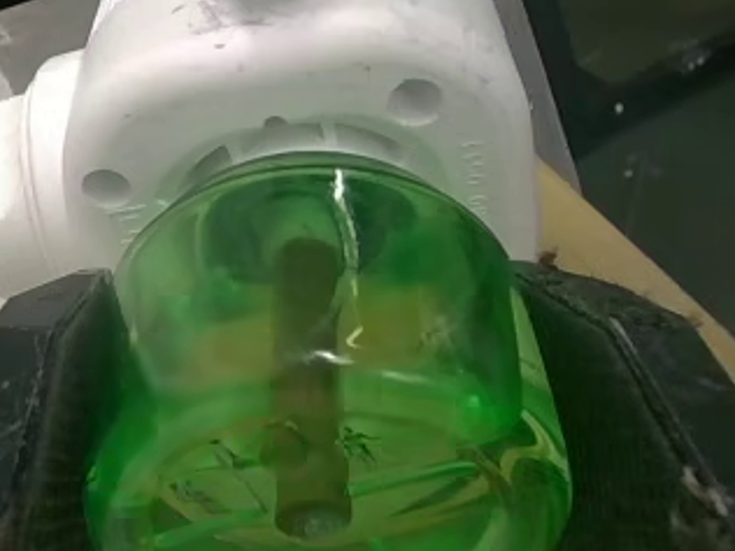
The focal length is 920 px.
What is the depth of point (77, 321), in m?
0.081
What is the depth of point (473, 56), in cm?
9.6
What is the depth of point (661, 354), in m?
0.071
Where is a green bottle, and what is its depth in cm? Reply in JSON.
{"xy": [329, 447], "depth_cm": 7.6}
